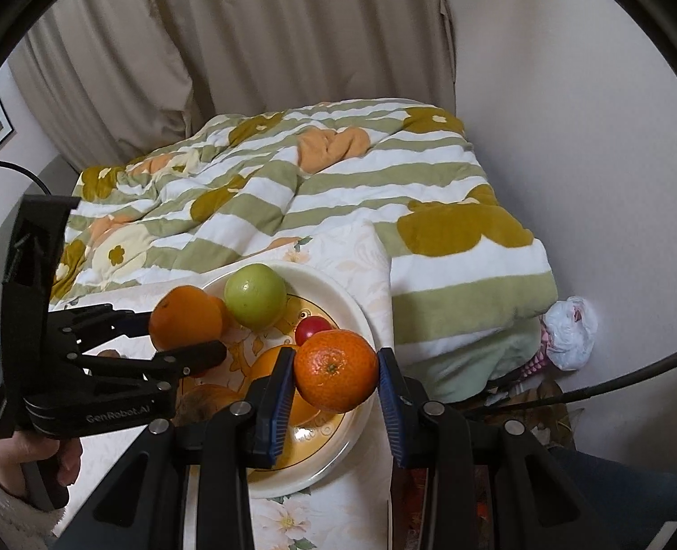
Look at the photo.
The distance between the lens and the mandarin @ (336,368) is 0.10 m.
The depth of the surface at (268,425) is 0.07 m.
The distance between the lens and the surface at (501,162) is 0.73 m.
From the look of it, the surface at (161,153) is 0.98 m from the camera.
The 3D distance between the mandarin @ (336,368) and the surface at (268,425) comes to 0.04 m.
The straight-line distance between the surface at (448,354) and the surface at (501,162) is 0.68 m.
